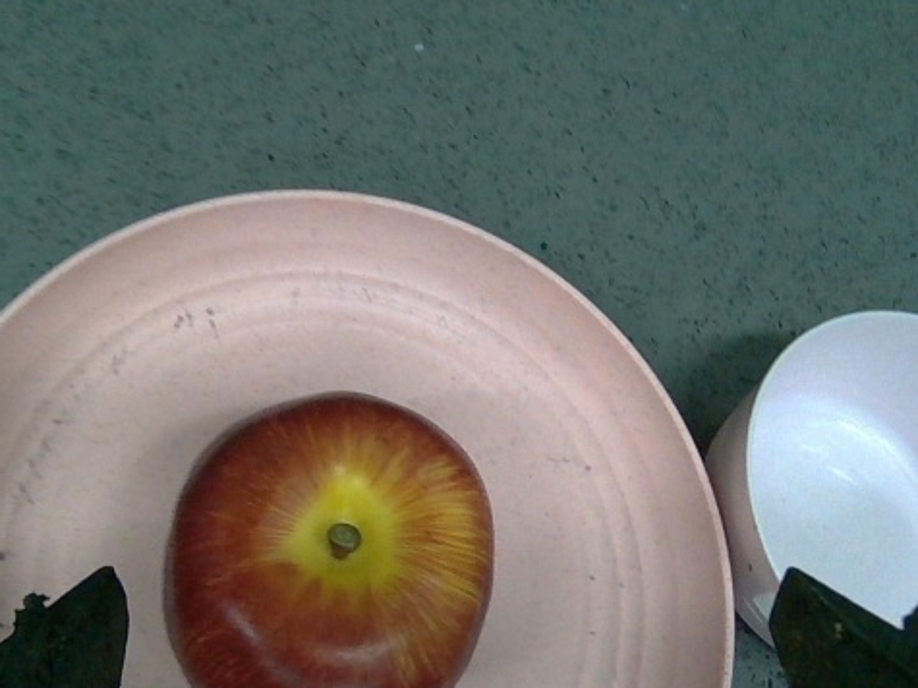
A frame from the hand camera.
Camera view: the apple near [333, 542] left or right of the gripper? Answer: left
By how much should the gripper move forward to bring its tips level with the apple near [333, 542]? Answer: around 4.4 cm
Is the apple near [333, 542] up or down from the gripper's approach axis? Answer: down
